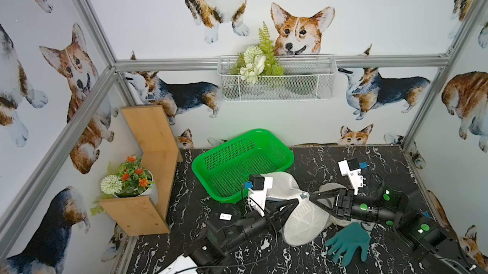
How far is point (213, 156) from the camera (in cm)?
111.7
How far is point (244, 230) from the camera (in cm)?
58.9
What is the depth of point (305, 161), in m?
1.20
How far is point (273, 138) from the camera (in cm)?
116.5
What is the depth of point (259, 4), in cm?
82.3
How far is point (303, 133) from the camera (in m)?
1.23
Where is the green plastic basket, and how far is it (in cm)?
(223, 169), 115.3 cm
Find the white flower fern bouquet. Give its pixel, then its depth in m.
(254, 62), 0.809 m
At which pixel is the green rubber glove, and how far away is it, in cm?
(353, 235), 94.5 cm
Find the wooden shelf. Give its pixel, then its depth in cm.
(137, 216), 85.3 cm
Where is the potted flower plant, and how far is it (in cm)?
(131, 179), 83.9 cm
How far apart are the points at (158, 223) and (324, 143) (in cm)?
81.1
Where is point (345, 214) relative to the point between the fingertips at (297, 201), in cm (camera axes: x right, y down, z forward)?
9.6, 2.0, -8.8
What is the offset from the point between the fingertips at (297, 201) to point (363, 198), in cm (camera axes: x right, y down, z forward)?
14.4, -1.4, -6.2
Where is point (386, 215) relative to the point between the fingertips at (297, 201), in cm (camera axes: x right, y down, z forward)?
18.3, 2.1, -9.0
